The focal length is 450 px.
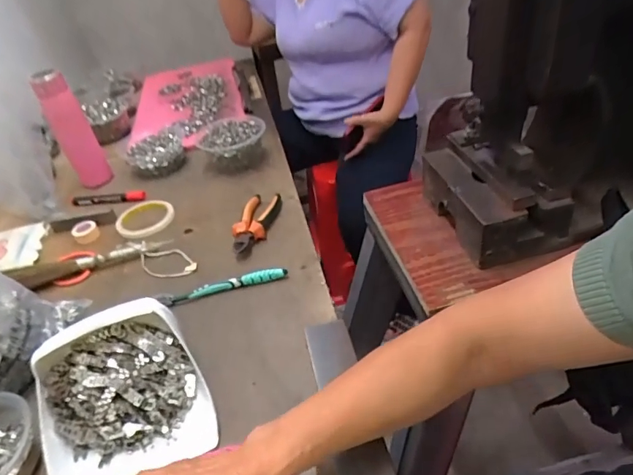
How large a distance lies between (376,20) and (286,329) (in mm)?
1024

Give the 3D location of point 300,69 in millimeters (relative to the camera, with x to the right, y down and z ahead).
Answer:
(-46, -492, 1330)

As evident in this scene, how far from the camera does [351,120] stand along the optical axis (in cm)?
117.8

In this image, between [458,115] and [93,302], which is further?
[458,115]

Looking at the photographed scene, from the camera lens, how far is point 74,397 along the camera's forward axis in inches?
18.22

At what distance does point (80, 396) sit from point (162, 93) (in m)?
1.02

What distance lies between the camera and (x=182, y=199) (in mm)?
819

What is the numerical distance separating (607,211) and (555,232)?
0.327ft

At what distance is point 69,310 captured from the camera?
60.9 centimetres

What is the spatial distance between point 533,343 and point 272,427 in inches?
8.71

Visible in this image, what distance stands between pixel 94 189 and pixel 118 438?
618 mm

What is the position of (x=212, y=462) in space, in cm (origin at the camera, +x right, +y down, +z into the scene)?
(-8.2, 17.6, 35.5)

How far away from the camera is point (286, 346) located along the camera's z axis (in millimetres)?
534

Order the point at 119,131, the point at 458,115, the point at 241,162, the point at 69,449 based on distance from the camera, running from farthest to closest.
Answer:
the point at 458,115 → the point at 119,131 → the point at 241,162 → the point at 69,449

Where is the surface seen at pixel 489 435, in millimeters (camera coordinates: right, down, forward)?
(408, 469, 1072)

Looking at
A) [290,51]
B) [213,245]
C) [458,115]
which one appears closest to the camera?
[213,245]

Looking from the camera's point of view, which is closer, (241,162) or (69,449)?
(69,449)

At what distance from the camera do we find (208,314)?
57.6 cm

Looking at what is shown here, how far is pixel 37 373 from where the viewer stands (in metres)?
0.47

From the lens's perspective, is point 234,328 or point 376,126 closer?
point 234,328

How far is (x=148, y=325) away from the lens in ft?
1.75

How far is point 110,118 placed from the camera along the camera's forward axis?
1051mm

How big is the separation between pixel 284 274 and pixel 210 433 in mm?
229
